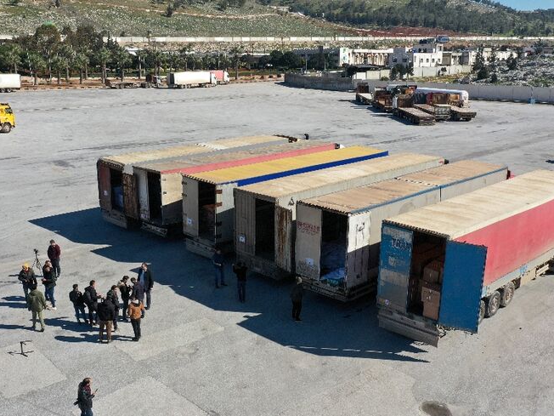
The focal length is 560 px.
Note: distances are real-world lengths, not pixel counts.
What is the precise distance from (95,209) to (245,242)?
1136 centimetres

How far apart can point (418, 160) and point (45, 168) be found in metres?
23.5

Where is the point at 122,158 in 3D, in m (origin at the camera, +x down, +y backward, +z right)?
(-2.13, -24.12, -6.66)

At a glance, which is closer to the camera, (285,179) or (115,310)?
(115,310)

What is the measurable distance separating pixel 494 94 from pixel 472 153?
140 ft

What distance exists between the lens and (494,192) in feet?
58.0

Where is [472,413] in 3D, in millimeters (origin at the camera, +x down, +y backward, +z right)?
(4337, -12027, 4126)

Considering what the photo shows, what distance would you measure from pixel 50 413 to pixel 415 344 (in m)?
9.01

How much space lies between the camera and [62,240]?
22859 mm

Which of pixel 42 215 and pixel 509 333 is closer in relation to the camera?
pixel 509 333

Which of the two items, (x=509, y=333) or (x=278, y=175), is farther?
(x=278, y=175)

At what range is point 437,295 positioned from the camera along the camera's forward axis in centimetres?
1410

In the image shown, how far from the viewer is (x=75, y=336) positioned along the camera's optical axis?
1509cm

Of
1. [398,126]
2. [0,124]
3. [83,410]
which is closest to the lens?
[83,410]

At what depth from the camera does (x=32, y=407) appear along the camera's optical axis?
39.1 feet

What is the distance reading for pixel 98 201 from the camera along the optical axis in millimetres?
28662

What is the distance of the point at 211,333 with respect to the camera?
15.4 meters

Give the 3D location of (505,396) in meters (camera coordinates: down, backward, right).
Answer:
(4.18, -12.67, 5.05)

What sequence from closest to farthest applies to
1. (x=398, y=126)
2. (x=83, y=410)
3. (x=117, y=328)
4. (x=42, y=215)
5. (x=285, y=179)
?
(x=83, y=410), (x=117, y=328), (x=285, y=179), (x=42, y=215), (x=398, y=126)

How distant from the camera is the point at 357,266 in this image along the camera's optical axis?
649 inches

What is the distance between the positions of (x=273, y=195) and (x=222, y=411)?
24.9 ft

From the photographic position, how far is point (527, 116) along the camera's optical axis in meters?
62.4

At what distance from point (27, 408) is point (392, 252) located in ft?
30.6
